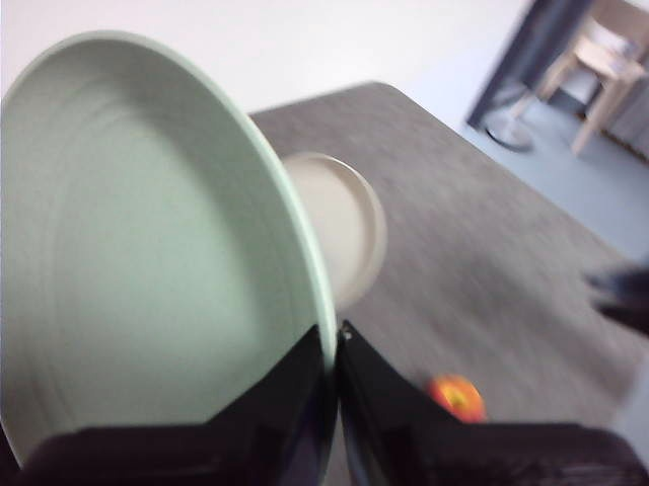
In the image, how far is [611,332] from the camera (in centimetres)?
73.1

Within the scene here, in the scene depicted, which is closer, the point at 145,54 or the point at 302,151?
the point at 145,54

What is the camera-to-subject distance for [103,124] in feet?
0.559

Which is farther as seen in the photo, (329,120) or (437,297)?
(329,120)

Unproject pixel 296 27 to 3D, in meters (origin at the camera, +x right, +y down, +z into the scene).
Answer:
(-0.062, -0.380, 0.811)

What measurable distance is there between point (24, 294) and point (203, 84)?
0.458 feet

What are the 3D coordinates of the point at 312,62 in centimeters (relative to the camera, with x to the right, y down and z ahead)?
(-3.8, -35.5, 90.2)

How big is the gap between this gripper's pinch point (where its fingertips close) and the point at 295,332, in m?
0.021

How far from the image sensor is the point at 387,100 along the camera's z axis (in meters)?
1.056

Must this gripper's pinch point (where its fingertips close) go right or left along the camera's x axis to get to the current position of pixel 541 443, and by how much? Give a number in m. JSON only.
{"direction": "right", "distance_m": 0.025}

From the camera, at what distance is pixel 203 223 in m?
0.164

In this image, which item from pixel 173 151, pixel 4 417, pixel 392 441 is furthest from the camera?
pixel 4 417

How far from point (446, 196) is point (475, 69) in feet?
2.446

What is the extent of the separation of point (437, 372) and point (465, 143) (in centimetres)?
58.8

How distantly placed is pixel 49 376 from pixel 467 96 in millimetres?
1530

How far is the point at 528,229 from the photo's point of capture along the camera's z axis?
85.8 centimetres

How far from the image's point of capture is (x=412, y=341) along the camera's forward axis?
24.55 inches

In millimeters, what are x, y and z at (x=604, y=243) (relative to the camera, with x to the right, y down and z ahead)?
(524, -1, 890)

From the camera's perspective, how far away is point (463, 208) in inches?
33.55

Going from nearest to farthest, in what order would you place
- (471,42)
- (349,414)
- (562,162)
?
1. (349,414)
2. (471,42)
3. (562,162)

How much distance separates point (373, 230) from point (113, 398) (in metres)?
0.379

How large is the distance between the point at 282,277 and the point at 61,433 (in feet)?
0.442

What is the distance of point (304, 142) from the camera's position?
86.5 centimetres

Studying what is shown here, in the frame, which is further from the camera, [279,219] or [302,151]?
[302,151]

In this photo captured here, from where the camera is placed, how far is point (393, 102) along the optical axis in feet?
3.462

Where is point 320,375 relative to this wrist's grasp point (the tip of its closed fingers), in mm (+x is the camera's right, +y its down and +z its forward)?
(-3, 4, -25)

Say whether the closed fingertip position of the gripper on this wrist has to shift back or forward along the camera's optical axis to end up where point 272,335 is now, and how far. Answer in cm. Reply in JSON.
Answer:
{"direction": "forward", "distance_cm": 2.6}
